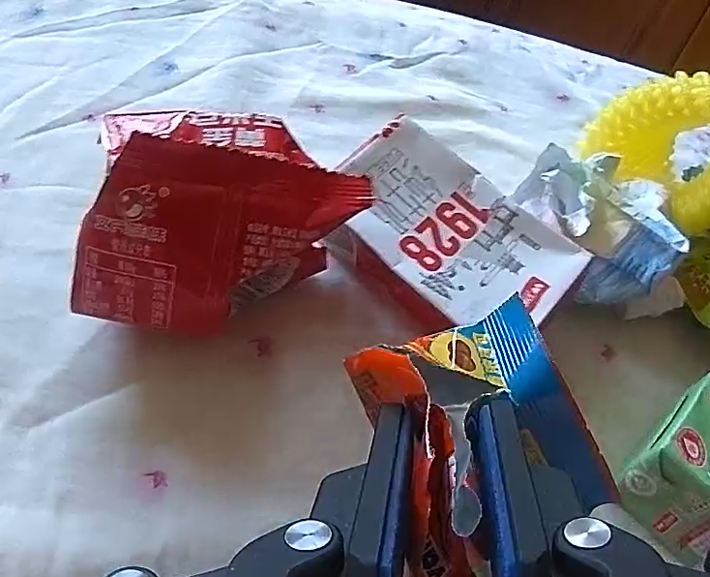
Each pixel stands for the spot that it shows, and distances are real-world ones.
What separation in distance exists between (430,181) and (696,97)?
11.2 centimetres

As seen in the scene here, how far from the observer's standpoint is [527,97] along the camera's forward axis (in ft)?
1.06

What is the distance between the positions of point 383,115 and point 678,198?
5.53 inches

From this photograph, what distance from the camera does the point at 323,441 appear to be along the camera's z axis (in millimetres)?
171

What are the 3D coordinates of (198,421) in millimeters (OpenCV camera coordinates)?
(-46, 38, 166)

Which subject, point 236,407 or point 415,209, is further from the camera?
point 415,209

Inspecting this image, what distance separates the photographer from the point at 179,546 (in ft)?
0.47

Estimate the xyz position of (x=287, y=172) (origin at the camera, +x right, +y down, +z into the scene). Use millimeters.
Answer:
(-18, -31, 158)

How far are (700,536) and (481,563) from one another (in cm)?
10.1

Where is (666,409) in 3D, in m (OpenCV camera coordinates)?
(0.117, 0.047, 0.203)

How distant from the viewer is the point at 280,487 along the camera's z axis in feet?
0.52

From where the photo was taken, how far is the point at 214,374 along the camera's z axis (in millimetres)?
176

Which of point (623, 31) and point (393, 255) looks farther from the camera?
point (623, 31)

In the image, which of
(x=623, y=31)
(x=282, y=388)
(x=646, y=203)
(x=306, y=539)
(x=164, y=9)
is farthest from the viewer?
(x=623, y=31)

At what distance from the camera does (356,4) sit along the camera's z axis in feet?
1.13

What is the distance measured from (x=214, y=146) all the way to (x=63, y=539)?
11.1 centimetres

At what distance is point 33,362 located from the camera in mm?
164

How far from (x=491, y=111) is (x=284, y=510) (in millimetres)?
232

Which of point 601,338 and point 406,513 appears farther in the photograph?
point 601,338

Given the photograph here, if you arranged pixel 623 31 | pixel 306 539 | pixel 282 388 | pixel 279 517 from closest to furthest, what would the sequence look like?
1. pixel 306 539
2. pixel 279 517
3. pixel 282 388
4. pixel 623 31

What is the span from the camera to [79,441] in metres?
0.15

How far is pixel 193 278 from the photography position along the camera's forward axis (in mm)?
155

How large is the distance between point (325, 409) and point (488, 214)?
0.08 metres
